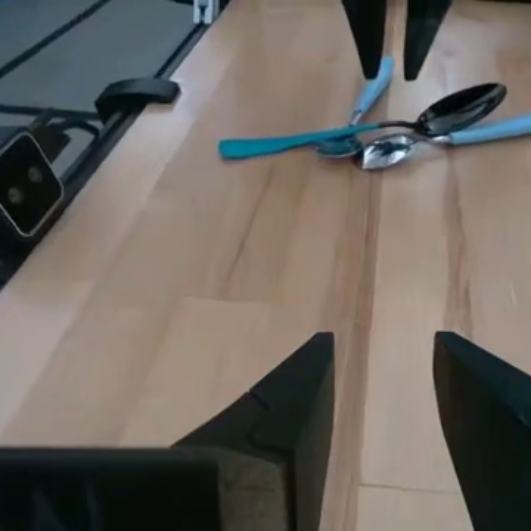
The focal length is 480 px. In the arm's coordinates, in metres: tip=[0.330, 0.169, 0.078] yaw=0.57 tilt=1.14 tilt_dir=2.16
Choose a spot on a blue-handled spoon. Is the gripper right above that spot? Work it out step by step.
Blue-handled spoon: at (337, 148)
Spot straight below the gripper: (377, 488)
Offset right in the picture ≈ -0.016 m
Offset up in the picture ≈ 0.211 m
Picture right, in the arm's axes = (cos(yaw), sin(yaw)) = (cos(0.57), sin(0.57)) = (0.842, 0.540)
Picture up, in the arm's axes = (-sin(yaw), cos(yaw)) = (-0.540, 0.842)
Move = offset right × picture right + offset up × picture up = -0.016 × (0.842, 0.540) + 0.211 × (-0.540, 0.842) = (-0.127, 0.169) m
Goal = tip + move = (0.330, 0.169) + (-0.127, 0.169) = (0.203, 0.338) m
Distance to move = √((-0.127)² + 0.169²) = 0.211 m
Lined up (within 0.02 m)? 0.211 ≥ 0.02, so no
